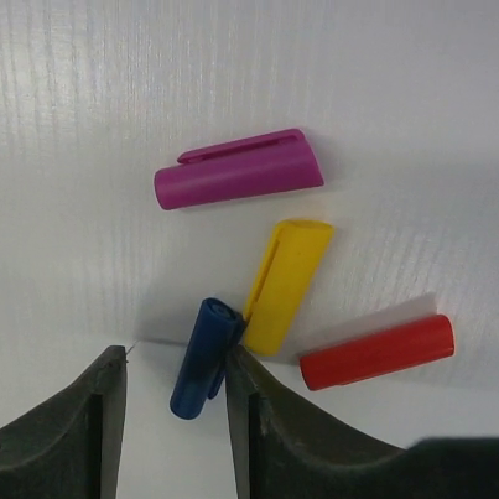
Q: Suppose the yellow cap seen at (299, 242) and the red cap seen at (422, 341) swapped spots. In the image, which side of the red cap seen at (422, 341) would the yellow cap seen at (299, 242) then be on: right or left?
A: right
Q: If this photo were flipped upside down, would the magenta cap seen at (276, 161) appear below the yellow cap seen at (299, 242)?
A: yes
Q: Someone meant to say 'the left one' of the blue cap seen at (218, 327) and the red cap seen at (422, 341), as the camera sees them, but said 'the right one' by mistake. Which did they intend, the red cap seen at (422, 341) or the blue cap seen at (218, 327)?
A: the blue cap
